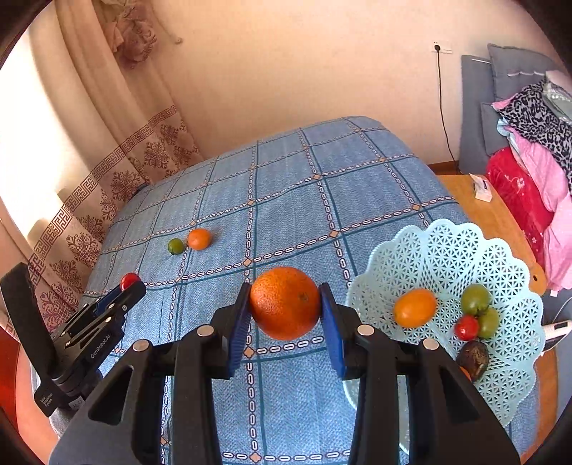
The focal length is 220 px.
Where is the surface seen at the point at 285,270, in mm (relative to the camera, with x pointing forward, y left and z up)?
(112, -1, -19)

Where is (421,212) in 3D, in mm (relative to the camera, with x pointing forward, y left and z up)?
(260, -191, 31)

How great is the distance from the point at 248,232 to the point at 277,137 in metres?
0.343

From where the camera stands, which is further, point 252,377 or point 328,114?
point 328,114

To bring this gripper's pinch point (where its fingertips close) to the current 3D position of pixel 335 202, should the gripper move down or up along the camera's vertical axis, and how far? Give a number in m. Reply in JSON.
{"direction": "up", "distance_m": 0.086}

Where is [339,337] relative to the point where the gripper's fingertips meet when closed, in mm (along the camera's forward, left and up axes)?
(-54, -20, -3)

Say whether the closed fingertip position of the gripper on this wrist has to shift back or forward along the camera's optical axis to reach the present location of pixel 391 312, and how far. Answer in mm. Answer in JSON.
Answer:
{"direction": "forward", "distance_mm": 56}

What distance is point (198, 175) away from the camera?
552mm

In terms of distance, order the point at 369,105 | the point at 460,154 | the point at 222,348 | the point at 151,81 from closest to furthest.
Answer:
the point at 222,348
the point at 151,81
the point at 369,105
the point at 460,154

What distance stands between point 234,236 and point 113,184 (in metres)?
0.648

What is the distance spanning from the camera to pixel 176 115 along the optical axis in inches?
37.97

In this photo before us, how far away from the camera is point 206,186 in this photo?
48.5 cm

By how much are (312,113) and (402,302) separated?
3.718 feet

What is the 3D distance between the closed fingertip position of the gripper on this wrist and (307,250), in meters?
0.162

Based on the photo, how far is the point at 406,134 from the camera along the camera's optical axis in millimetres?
1095

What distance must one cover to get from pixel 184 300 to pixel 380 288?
268mm

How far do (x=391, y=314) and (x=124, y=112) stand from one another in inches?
39.77

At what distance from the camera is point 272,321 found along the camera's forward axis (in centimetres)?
10.1

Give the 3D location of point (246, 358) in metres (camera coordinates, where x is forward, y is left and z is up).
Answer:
(0.218, 0.042, -0.140)

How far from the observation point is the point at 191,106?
38.85 inches

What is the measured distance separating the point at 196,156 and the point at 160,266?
39.23 inches

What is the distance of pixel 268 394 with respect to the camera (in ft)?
0.606

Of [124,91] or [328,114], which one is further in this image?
[328,114]

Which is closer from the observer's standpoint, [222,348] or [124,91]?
[222,348]

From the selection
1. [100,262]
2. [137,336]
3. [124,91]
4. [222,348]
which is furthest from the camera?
[124,91]

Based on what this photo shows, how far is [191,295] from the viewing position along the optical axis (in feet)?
0.975

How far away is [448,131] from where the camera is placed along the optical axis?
1.026m
